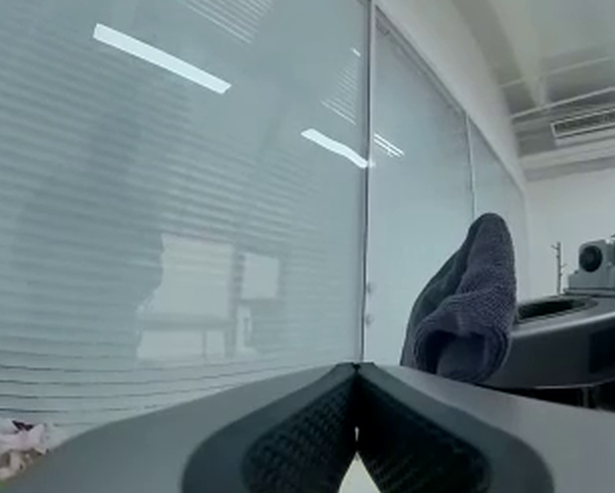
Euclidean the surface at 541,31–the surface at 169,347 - 3.21 metres
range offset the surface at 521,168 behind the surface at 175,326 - 2.39 metres
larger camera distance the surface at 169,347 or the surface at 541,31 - The surface at 541,31
